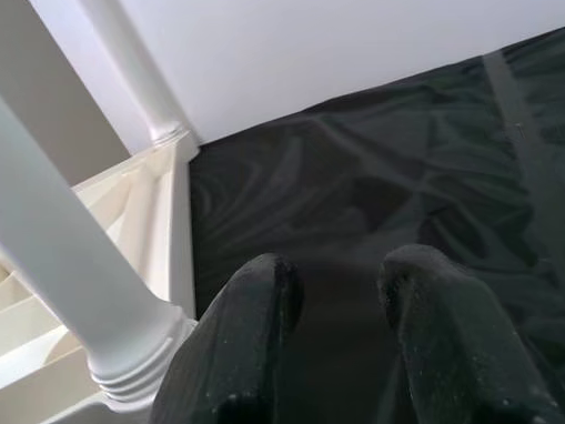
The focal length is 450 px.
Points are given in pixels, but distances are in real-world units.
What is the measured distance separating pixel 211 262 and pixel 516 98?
304mm

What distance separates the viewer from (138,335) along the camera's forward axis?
0.201 meters

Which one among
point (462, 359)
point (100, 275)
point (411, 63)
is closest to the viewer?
point (462, 359)

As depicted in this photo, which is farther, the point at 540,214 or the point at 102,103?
the point at 102,103

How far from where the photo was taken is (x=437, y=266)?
0.081m

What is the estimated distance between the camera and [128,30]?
1.992ft

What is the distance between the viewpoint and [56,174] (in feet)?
0.599

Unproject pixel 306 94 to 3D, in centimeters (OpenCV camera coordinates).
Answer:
(3.4, -16.1, 62.2)

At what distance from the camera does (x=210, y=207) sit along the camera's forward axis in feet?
1.440

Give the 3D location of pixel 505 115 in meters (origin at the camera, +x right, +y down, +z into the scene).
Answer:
(0.189, -0.081, 0.371)

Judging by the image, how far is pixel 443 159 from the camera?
1.131ft

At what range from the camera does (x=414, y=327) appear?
81 millimetres

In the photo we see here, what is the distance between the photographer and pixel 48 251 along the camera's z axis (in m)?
0.177

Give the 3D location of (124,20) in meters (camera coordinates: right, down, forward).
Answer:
(-0.210, -0.256, 0.618)

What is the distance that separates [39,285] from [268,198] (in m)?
0.251

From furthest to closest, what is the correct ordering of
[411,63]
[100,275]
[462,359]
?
[411,63] > [100,275] > [462,359]

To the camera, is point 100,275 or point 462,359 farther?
point 100,275

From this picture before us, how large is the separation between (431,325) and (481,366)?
1.4 cm

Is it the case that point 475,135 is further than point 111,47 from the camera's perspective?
No

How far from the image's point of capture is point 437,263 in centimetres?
8.2

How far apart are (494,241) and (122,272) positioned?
0.188 meters

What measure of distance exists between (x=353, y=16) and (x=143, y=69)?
0.286m
